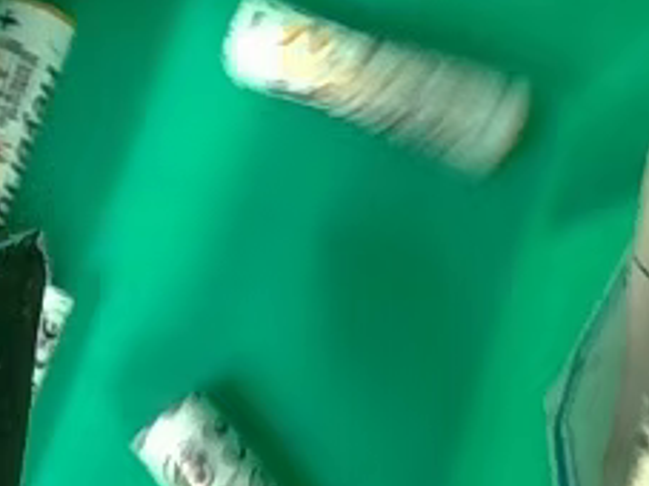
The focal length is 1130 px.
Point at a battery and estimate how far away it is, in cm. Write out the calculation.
Pixel: (453, 110)
Opposite edges: (226, 35), (519, 133)
Size in the image = √((519 - 226)² + (133 - 35)²) = 309 px
Actual size ≈ 5.4 cm
Distance = focal length · actual size / size in the image = 1130 · 5.4 / 309 = 19.7 cm
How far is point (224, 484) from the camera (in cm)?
18.2
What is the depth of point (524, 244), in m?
0.201
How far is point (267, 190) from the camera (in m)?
0.200
